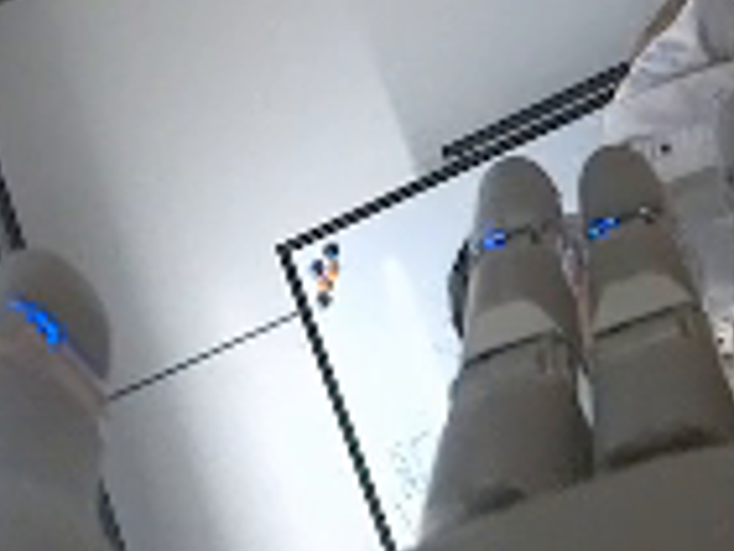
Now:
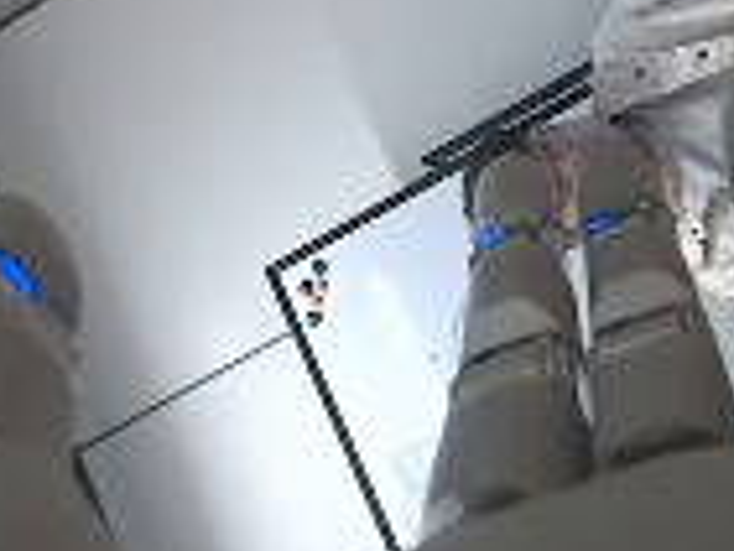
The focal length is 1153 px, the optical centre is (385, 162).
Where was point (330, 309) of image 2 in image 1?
[339, 292]
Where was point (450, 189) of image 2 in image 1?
[467, 183]
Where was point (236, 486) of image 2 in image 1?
[236, 463]
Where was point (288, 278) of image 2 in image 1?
[300, 257]
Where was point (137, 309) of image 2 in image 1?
[147, 275]
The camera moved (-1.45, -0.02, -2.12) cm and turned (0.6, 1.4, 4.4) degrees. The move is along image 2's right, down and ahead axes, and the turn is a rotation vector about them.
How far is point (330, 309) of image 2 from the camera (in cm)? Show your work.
Same point in image 1: (339, 292)
Lens distortion: small, but non-square pixels can throw off triangulation
Depth by eye ≈ 209.0 cm
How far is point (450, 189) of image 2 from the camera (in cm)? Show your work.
Same point in image 1: (467, 183)
Lens distortion: small
With the camera's turn undone = (467, 183) rotated by (-0.6, -1.4, -4.4) degrees = (441, 190)
Shift in x = 441 - 450 = -9 px, too small to triangulate
Depth by eye ≈ 204.8 cm
